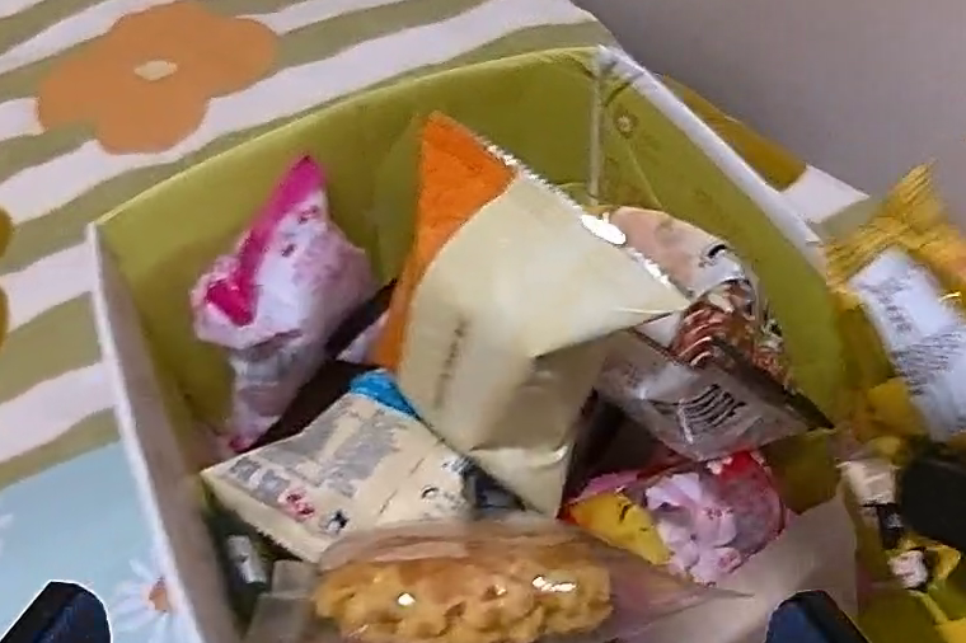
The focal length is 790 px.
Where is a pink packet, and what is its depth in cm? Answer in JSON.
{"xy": [281, 291], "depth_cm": 30.9}
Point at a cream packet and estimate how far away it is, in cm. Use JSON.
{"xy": [502, 345], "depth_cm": 23.3}
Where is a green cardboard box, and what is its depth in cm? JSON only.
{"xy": [173, 483], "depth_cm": 25.4}
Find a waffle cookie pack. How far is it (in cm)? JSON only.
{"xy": [460, 602], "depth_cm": 19.5}
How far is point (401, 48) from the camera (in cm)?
84.3
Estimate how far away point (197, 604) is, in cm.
21.4
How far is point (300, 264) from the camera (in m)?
0.311
